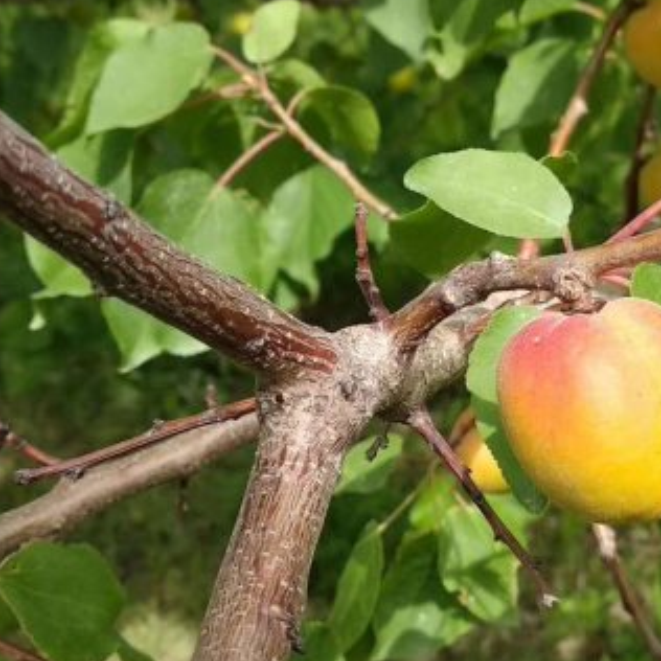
Q: how wide the thin twig at x=137, y=442 is? Give it in centimetres. Reply in plain English.
A: The thin twig at x=137, y=442 is approximately 0.4 cm in width.
Q: Tell me the distance from the camera to the thin twig at x=137, y=442. Give it in centimetres. Reply in plain English.
A: Along the camera's viewing axis, the thin twig at x=137, y=442 is 37.6 cm out.
